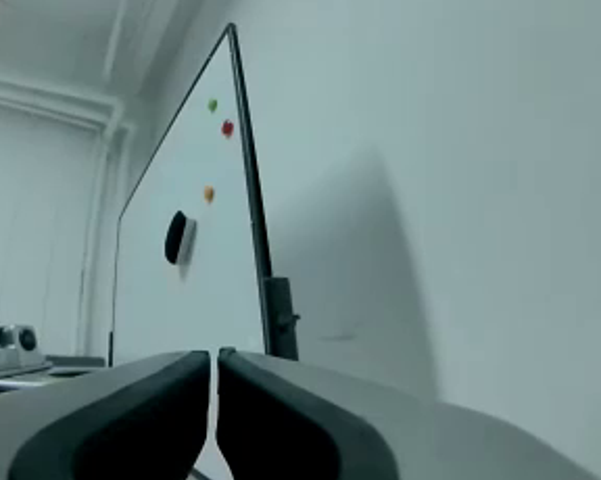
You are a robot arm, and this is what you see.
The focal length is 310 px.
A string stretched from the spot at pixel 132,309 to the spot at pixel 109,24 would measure two hundred forty-one centimetres.
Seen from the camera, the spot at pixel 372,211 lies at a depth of seventy-three centimetres.
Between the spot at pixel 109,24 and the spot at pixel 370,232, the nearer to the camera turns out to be the spot at pixel 370,232.
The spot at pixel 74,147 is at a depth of one hundred ninety-five centimetres.
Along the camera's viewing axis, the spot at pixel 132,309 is ninety-six centimetres out.
